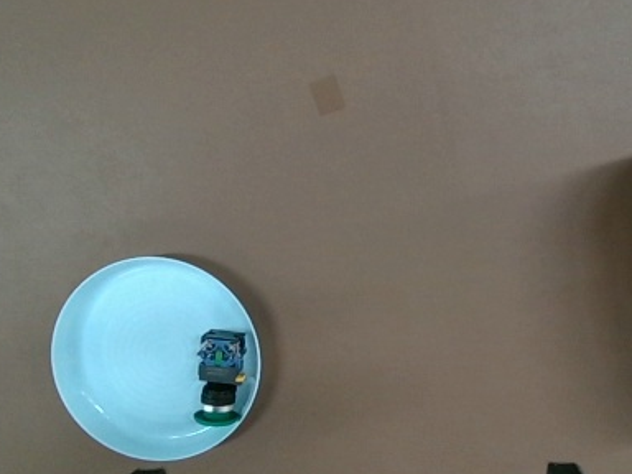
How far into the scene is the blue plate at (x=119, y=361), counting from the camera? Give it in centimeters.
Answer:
It's 60.3 centimeters away.
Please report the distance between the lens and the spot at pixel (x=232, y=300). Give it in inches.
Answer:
Approximately 22.6 inches.
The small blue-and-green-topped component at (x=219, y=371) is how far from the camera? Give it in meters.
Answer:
That's 0.561 meters.
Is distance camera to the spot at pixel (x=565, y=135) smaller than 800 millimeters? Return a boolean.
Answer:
True
